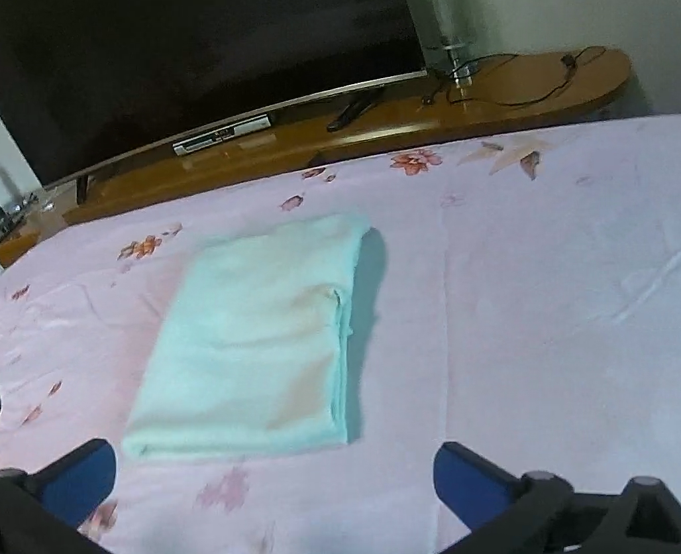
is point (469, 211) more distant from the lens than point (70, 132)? No
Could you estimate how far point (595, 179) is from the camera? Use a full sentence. The scene depth at point (595, 179) is 19.3 inches.
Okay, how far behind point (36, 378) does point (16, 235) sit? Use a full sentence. Seen from the camera, point (16, 235) lies further off than point (36, 378) by about 32.5 inches.
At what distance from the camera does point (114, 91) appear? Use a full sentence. The camera is separated from point (114, 91) by 43.8 inches.
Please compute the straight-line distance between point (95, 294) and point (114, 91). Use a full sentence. Going straight from point (95, 294) to point (114, 91) covers 30.0 inches.
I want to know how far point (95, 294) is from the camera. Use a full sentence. Looking through the camera, point (95, 294) is about 23.6 inches away.
